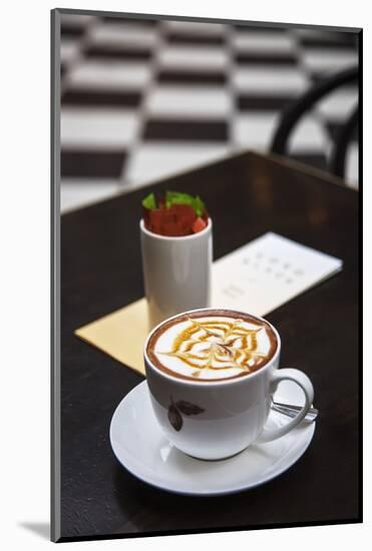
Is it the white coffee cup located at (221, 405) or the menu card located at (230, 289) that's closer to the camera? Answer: the white coffee cup
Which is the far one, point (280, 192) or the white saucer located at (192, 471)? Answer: point (280, 192)
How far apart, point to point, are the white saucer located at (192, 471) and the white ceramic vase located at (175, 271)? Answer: approximately 8.1in
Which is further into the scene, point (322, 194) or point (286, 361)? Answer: point (322, 194)
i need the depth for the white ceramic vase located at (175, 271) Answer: approximately 40.7in
